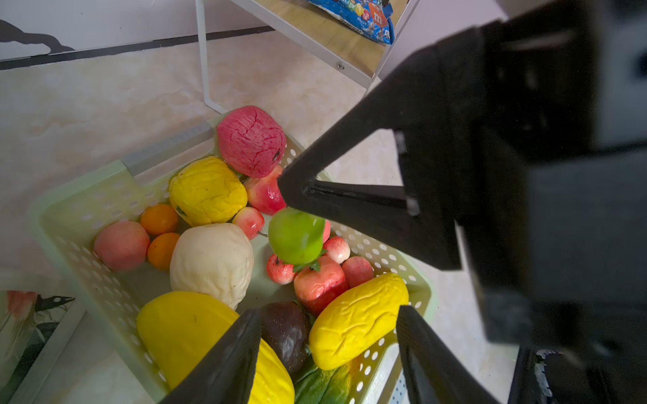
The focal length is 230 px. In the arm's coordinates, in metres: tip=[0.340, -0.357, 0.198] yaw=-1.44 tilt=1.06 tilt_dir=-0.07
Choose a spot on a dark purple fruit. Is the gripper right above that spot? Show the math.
Dark purple fruit: at (285, 332)
Spot straight below the gripper: (278, 333)
Error right in the picture ≈ 0.007 m
Error up in the picture ≈ 0.001 m
Picture right, in the arm's axes = (cos(yaw), sin(yaw)) = (cos(-1.44), sin(-1.44)) = (0.130, -0.991)
Picture up, in the arm's axes = (-sin(yaw), cos(yaw)) = (0.991, 0.130)
Move = error right × picture right + error up × picture up = 0.007 × (0.130, -0.991) + 0.001 × (0.991, 0.130) = (0.002, -0.007) m
New position = tip + move = (0.340, -0.357) + (0.002, -0.007) = (0.342, -0.364) m
Distance to move = √(0.002² + (-0.007)²) = 0.007 m
Lined up (within 0.02 m)? 0.007 < 0.02, so yes
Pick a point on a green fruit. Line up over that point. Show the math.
Green fruit: at (296, 235)
Spot straight below the gripper: (278, 333)
Error right in the picture ≈ -0.013 m (measured in the arm's xy plane; from this camera angle, the point appears right of the landing spot)
Error up in the picture ≈ 0.036 m
Picture right, in the arm's axes = (cos(yaw), sin(yaw)) = (cos(-1.44), sin(-1.44)) = (0.130, -0.991)
Picture up, in the arm's axes = (-sin(yaw), cos(yaw)) = (0.991, 0.130)
Move = error right × picture right + error up × picture up = -0.013 × (0.130, -0.991) + 0.036 × (0.991, 0.130) = (0.034, 0.018) m
New position = tip + move = (0.340, -0.357) + (0.034, 0.018) = (0.374, -0.339) m
Distance to move = √(0.034² + 0.018²) = 0.038 m
Lined up before the move (within 0.02 m)? 0.038 ≥ 0.02, so no
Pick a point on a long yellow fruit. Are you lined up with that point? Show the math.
Long yellow fruit: at (357, 321)
Spot straight below the gripper: (278, 333)
Error right in the picture ≈ 0.067 m
Error up in the picture ≈ 0.007 m
Picture right, in the arm's axes = (cos(yaw), sin(yaw)) = (cos(-1.44), sin(-1.44)) = (0.130, -0.991)
Picture up, in the arm's axes = (-sin(yaw), cos(yaw)) = (0.991, 0.130)
Move = error right × picture right + error up × picture up = 0.067 × (0.130, -0.991) + 0.007 × (0.991, 0.130) = (0.016, -0.065) m
New position = tip + move = (0.340, -0.357) + (0.016, -0.065) = (0.356, -0.422) m
Distance to move = √(0.016² + (-0.065)²) = 0.067 m
Lined up (within 0.02 m)? 0.067 ≥ 0.02, so no
